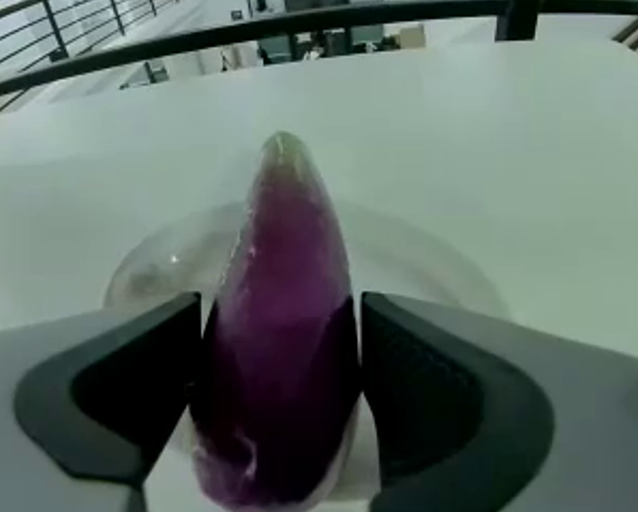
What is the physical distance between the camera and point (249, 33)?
391mm

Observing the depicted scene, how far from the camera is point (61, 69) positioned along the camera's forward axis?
397 millimetres

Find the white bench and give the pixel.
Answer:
(632, 155)

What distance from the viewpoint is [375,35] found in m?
7.347

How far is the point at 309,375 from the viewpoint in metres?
0.126

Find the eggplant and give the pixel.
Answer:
[279, 318]

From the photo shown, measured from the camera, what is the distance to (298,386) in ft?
0.415

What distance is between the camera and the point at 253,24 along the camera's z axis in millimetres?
383

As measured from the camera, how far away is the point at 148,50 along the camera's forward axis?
15.40 inches
